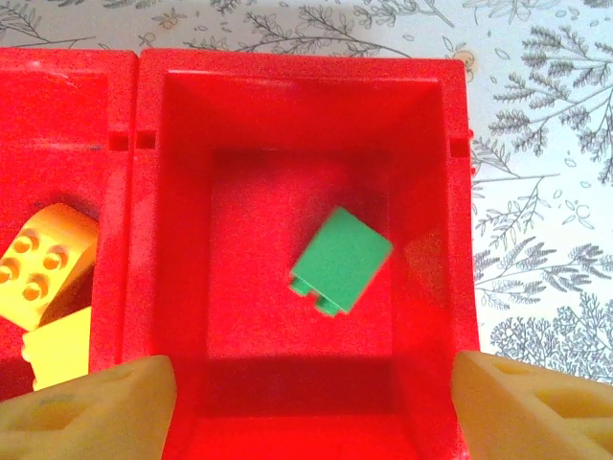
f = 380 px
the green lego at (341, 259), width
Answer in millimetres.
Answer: Maybe 32 millimetres.
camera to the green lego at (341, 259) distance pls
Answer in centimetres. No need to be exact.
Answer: Its depth is about 17 centimetres.
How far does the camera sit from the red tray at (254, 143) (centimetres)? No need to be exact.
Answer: I'd estimate 20 centimetres.
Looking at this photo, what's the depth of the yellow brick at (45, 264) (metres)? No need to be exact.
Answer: 0.18 metres or so.
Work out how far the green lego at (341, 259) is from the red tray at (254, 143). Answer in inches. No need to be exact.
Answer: Best guess: 3 inches.
